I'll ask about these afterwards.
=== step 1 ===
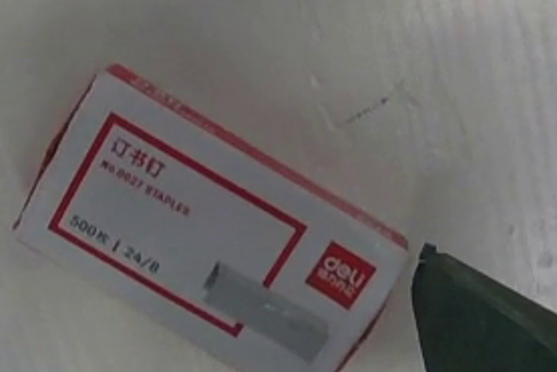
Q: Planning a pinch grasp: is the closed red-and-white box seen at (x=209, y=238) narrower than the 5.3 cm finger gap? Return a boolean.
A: True
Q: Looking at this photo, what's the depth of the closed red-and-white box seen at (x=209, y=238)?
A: 15.1 cm
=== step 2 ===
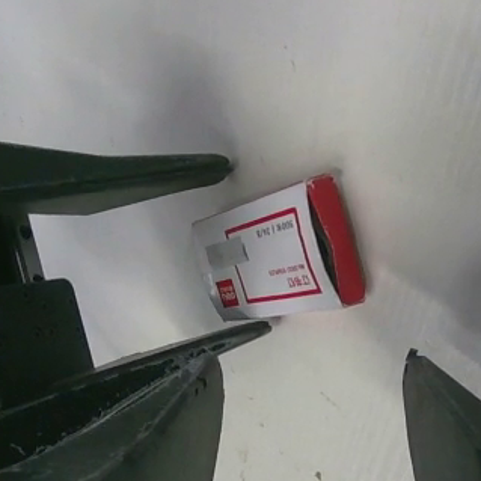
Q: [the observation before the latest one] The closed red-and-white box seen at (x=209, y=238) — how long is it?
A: 7.1 cm
